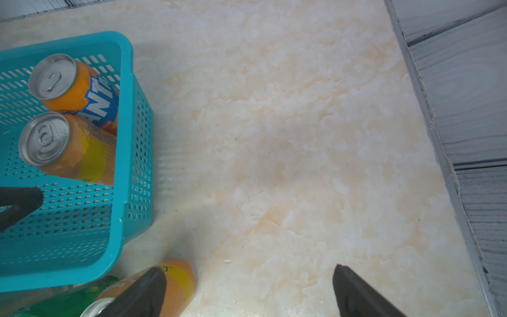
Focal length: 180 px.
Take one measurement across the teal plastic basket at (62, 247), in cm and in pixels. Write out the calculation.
Actual size ≈ 26.3 cm
Opposite edges: (76, 36), (76, 283)
Size in the image = 283 - 36 = 247 px
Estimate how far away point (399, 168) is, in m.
0.255
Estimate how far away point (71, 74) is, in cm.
19.2
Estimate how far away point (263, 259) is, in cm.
24.5
